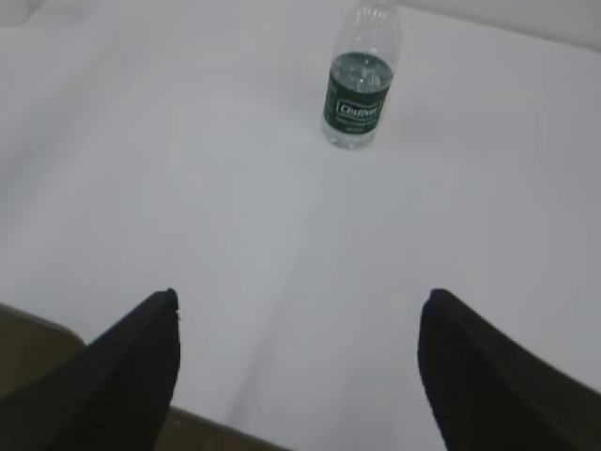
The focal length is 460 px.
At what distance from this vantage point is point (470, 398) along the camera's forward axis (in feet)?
0.299

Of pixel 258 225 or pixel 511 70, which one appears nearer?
pixel 258 225

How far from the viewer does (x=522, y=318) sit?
1.247 feet

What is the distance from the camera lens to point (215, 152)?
458mm

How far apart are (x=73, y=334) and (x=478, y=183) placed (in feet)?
1.261

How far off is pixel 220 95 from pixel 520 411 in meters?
0.477

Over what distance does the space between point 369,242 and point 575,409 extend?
0.341 metres

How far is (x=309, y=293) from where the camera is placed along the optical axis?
14.83 inches

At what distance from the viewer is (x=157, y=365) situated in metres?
0.102

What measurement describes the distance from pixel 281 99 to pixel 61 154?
0.229m

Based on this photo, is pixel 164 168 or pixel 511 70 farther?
pixel 511 70

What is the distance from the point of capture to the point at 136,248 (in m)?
0.387

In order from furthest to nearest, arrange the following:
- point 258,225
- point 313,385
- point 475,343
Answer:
point 258,225 > point 313,385 > point 475,343

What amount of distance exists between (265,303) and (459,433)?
0.282m

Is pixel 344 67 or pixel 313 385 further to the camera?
pixel 344 67

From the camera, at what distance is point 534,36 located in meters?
0.648

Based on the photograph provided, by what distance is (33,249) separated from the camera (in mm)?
379

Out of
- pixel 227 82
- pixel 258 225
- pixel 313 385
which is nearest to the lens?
pixel 313 385

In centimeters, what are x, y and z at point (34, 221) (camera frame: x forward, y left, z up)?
(39.5, 22.8, -1.1)

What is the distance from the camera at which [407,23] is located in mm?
624

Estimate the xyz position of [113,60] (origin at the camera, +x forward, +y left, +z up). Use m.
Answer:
(0.526, 0.215, 0.168)

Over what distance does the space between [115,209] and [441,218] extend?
297mm

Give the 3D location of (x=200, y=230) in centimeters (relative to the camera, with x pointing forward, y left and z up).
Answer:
(40.3, 8.9, -1.9)
